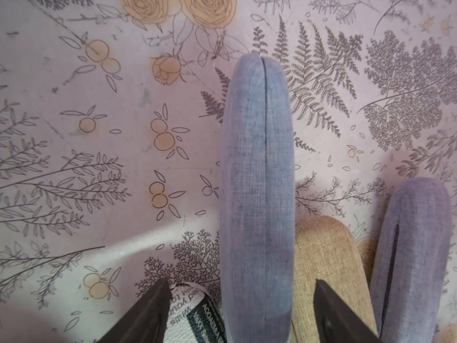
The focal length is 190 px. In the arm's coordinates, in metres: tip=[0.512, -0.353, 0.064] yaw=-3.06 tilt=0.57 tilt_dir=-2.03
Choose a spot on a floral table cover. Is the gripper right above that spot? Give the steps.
Floral table cover: at (68, 149)
Where the gripper would land: (246, 286)
Offset right in the picture ~ -0.093 m
Offset up in the picture ~ 0.068 m
Picture right, in the arm's axes = (cos(yaw), sin(yaw)) = (cos(-3.06), sin(-3.06)) = (-0.997, -0.082)
Picture up, in the arm's axes = (-sin(yaw), cos(yaw)) = (0.082, -0.997)
Move = offset right * picture right + offset up * picture up = -0.093 * (-0.997, -0.082) + 0.068 * (0.082, -0.997) = (0.098, -0.060) m
New position = tip + move = (0.512, -0.353) + (0.098, -0.060) = (0.610, -0.413) m
Length of the move = sqrt(0.098**2 + (-0.060)**2) = 0.115 m
Lined up (within 0.02 m)? 0.115 >= 0.02, so no
